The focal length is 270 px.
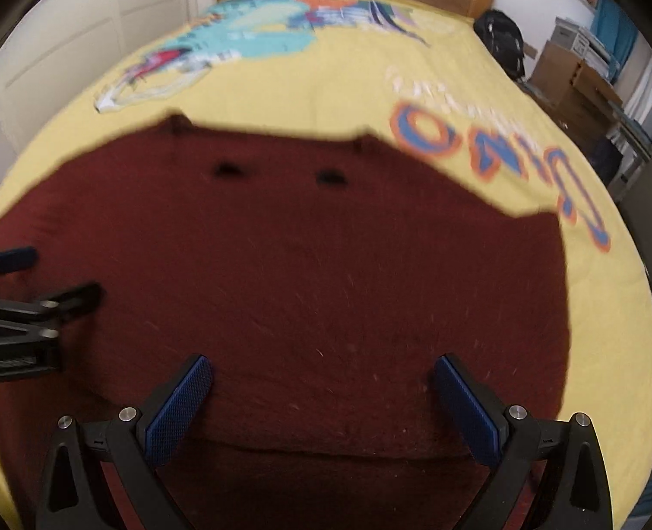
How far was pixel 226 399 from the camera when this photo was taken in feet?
0.336

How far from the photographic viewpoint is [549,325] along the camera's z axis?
0.119 meters

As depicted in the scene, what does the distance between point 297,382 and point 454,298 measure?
0.089m

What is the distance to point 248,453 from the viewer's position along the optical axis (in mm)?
95

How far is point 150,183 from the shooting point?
0.515ft

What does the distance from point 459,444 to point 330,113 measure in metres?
0.278

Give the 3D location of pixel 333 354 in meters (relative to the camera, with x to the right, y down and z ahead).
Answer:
(0.003, 0.040, 0.115)

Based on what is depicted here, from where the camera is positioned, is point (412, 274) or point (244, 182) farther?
point (244, 182)

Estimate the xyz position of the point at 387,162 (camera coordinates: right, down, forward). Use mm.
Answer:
(45, -75, 182)

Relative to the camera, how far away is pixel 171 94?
0.861 feet

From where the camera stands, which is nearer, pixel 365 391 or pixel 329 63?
pixel 365 391

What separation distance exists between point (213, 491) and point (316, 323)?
0.329 feet

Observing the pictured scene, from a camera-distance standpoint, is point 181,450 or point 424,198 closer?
point 181,450

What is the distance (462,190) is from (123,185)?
0.259 metres

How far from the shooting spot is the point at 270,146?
0.186m

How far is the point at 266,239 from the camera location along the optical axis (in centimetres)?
13.9

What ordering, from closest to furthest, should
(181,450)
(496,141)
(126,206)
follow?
(181,450) < (126,206) < (496,141)

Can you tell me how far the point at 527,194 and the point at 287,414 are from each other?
0.921 ft

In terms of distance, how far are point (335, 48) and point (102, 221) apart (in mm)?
486

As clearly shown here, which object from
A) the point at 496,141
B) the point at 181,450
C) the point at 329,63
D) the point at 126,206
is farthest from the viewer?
the point at 329,63

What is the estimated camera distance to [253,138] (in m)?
0.193

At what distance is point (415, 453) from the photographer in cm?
9.4

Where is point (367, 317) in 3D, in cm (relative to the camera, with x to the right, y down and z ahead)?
(2.0, 2.4, 12.3)
